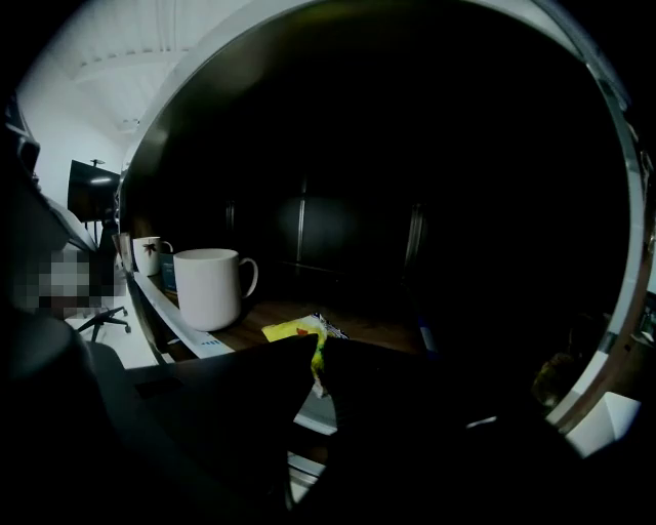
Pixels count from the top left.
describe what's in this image A wrist or gripper camera looks into a dark round space with white mugs and a crumpled yellow packet on a wooden surface, with the gripper's dark fingers in front and part of a bright room on the left.
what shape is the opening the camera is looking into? round, like a big circle
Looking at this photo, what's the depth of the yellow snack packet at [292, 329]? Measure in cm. about 13.2 centimeters
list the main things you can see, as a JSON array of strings ["plain white mug", "white mug with a dark design", "yellow packet", "wooden surface", "black gripper fingers", "dark screen on a stand", "wheeled chair base"]
